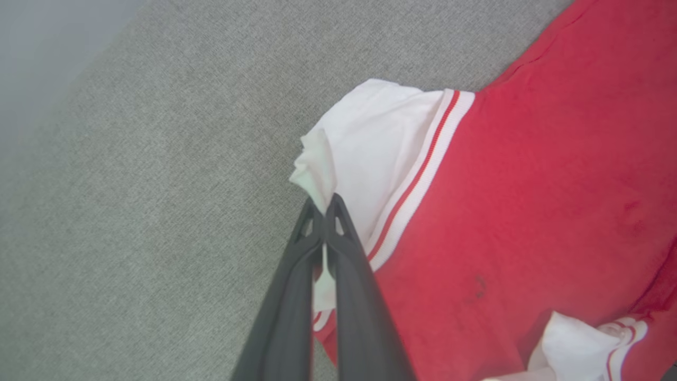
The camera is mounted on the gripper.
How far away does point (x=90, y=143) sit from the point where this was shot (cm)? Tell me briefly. 17.2 cm, roughly.
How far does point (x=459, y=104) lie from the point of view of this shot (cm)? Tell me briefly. 16.5 cm, roughly.
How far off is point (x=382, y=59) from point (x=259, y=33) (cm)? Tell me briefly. About 8.5 cm apart.
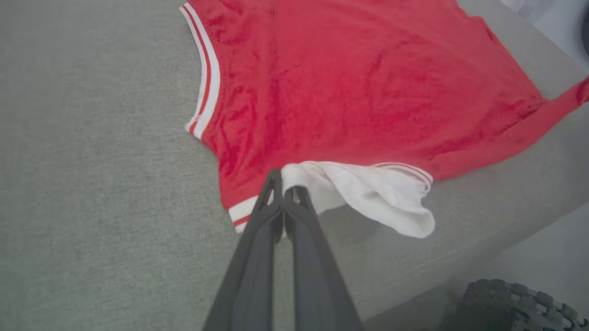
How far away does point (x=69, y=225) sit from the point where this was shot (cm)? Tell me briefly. 14.1 cm, roughly.
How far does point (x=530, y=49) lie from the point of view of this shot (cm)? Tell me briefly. 37.4 cm, roughly.
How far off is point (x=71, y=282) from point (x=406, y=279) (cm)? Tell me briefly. About 23.0 cm apart.
